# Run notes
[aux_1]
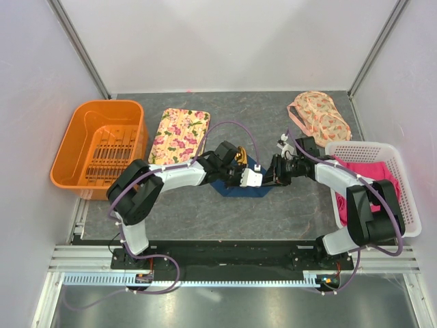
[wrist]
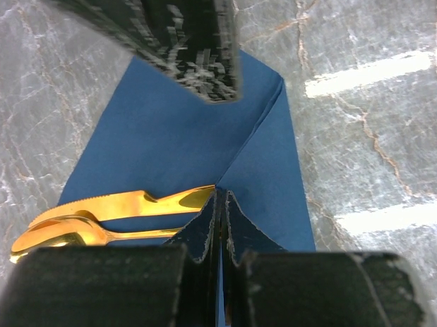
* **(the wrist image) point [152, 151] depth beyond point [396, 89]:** 4.6 centimeters.
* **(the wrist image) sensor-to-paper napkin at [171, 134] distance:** 19.2 centimeters.
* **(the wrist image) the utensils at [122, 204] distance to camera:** 20.3 centimeters.
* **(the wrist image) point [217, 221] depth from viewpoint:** 10.8 centimeters.
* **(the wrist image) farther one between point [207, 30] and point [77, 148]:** Point [77, 148].
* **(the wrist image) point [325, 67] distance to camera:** 16.1 centimeters.
